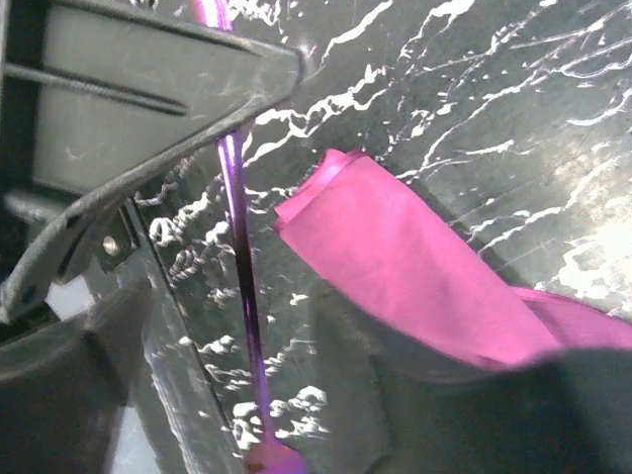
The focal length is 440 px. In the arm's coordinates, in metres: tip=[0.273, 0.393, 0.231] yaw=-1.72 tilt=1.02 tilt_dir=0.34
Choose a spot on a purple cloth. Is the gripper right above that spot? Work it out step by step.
Purple cloth: pixel (358, 225)
Spot straight below the gripper: (400, 255)
Gap right in the image ≈ -0.029 m
Gap up in the image ≈ 0.021 m
Image right, in the arm's axes = (cos(yaw), sin(yaw)) = (cos(-1.72), sin(-1.72)) = (-0.149, -0.989)
Image up, in the arm's axes = (-sin(yaw), cos(yaw)) = (0.989, -0.149)
Move = gap right * image right + gap up * image up = -0.029 * (-0.149, -0.989) + 0.021 * (0.989, -0.149) = (0.025, 0.026) m
Goal = tip + move = (0.273, 0.393) + (0.025, 0.026) = (0.298, 0.419) m
Distance to move = sqrt(0.025^2 + 0.026^2) = 0.036 m
Lined up (within 0.02 m)? 0.036 >= 0.02, so no
